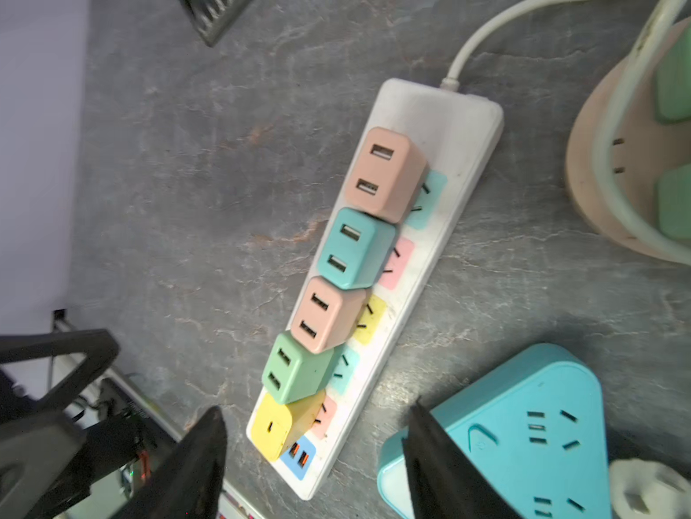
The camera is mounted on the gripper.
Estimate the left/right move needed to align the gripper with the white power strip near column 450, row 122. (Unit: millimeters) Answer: 81 mm to the right.
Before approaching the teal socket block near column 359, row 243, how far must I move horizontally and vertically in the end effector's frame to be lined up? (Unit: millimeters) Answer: 25 mm to the right / 22 mm up.
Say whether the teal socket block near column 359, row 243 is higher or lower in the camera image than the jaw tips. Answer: Higher.
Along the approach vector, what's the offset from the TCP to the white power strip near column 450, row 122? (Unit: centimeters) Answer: About 13.1 cm.
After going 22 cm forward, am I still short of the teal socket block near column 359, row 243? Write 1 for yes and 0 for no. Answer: 0
